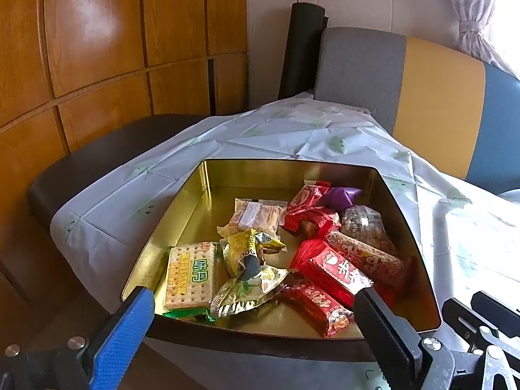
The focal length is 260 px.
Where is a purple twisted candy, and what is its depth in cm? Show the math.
Position in the image: (341, 197)
Endpoints: (325, 192), (354, 204)
Size in the image = √((354 − 325)² + (204 − 192)²) = 31 px
Actual size ≈ 4.2 cm
Distance from the camera = focal length × actual size ÷ size in the image = 260 × 4.2 ÷ 31 = 35.2 cm
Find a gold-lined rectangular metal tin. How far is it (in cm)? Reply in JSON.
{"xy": [189, 215], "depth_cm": 35.3}
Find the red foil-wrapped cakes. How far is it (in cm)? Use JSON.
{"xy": [335, 272], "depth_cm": 23.1}
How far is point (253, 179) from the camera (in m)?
0.41
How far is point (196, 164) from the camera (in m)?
0.48
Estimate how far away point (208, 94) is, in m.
1.15
